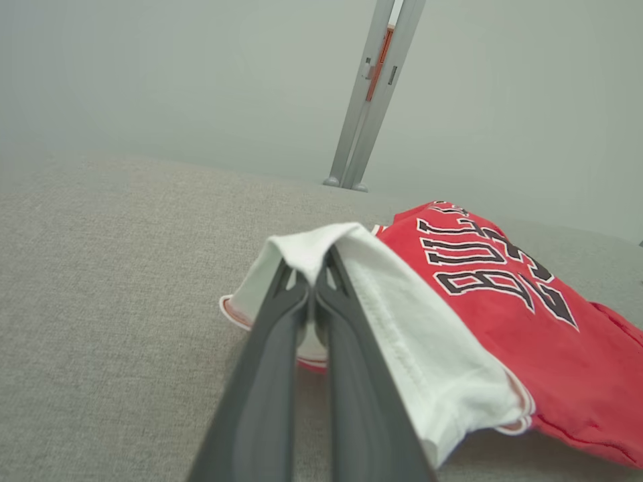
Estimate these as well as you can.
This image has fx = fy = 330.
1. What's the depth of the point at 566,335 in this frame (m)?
~0.24 meters.
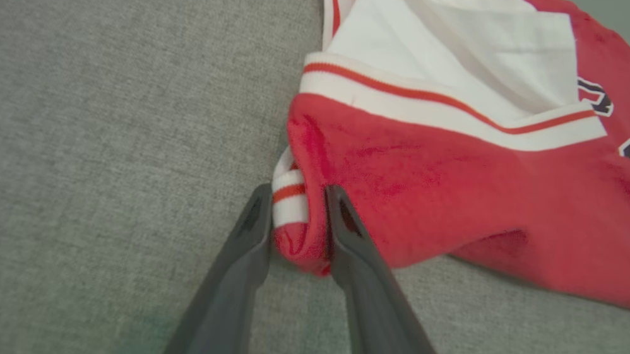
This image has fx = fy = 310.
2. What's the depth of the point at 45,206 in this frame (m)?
~0.08 meters.
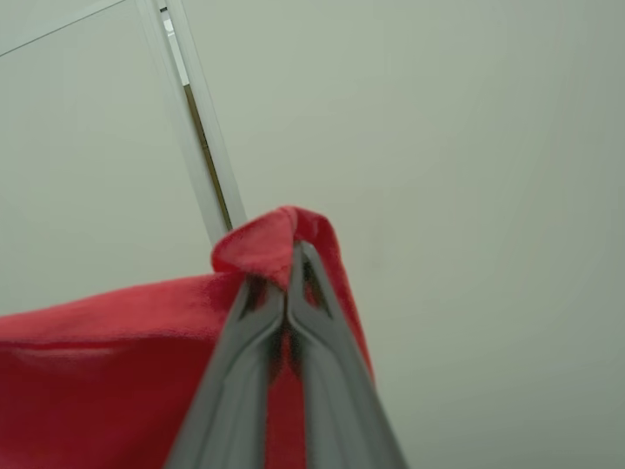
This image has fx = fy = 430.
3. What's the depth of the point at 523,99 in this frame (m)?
~0.73 meters.
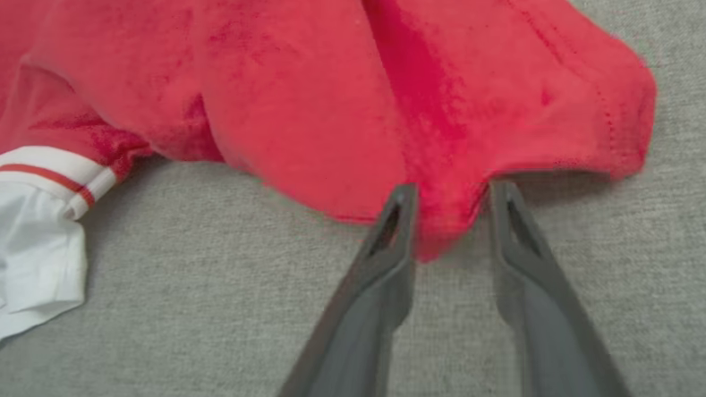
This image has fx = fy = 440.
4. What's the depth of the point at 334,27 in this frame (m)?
~0.14 meters.
